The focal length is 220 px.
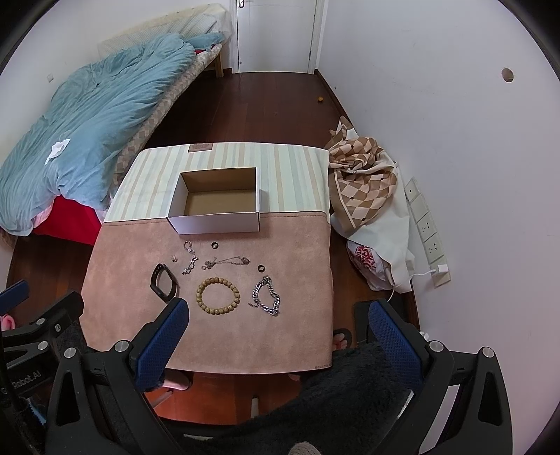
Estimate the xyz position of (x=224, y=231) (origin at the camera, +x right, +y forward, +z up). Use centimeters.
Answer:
(-11.1, 43.6, 1.2)

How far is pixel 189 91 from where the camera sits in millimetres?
1651

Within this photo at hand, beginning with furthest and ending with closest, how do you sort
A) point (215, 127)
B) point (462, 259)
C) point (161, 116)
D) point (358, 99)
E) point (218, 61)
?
point (218, 61) > point (215, 127) > point (358, 99) > point (161, 116) > point (462, 259)

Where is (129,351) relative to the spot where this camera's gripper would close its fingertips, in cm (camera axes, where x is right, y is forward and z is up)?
(-5.9, -6.9, -0.8)

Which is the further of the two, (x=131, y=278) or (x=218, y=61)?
(x=218, y=61)

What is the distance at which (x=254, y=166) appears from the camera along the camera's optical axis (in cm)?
53.4

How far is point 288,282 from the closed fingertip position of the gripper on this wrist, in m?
0.272

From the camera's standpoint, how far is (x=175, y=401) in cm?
57.6

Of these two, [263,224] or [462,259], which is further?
[462,259]

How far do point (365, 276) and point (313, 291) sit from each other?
1.652 feet

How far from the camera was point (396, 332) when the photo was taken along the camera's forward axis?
0.255 ft

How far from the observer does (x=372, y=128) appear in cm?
102.6

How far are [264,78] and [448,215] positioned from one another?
7.096 ft

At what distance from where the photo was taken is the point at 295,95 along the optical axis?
1620mm

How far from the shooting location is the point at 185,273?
0.391m

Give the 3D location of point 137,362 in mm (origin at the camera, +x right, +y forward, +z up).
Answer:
(-52, 57, -46)

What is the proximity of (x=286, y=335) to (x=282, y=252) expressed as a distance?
0.161m

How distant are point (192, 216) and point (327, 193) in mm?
328

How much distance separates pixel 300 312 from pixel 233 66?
101.23 inches

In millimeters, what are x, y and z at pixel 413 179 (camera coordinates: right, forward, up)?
(553, 742, 242)

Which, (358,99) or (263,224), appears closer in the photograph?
(263,224)

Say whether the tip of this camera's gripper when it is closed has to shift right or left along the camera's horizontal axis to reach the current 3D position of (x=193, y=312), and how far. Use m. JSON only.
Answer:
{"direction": "left", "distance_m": 0.157}

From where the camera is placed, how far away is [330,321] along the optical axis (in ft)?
1.204

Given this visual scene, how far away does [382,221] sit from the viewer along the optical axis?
0.801 m

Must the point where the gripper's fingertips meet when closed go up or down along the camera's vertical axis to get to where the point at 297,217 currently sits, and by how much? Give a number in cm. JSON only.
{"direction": "up", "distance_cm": 8.1}

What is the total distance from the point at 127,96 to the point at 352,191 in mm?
1028

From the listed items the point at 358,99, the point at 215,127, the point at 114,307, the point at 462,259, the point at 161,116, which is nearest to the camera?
the point at 114,307
